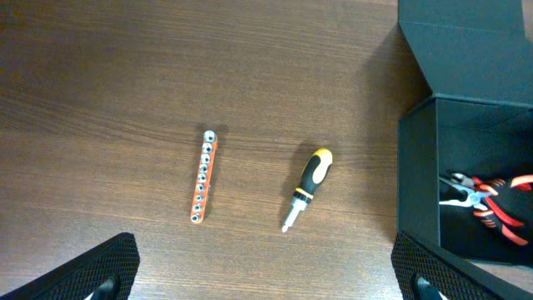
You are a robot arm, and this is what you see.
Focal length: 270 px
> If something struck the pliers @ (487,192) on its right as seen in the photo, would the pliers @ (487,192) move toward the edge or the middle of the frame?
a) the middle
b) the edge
a) the middle
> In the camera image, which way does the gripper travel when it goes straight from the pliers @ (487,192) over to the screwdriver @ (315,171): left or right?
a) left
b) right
a) left
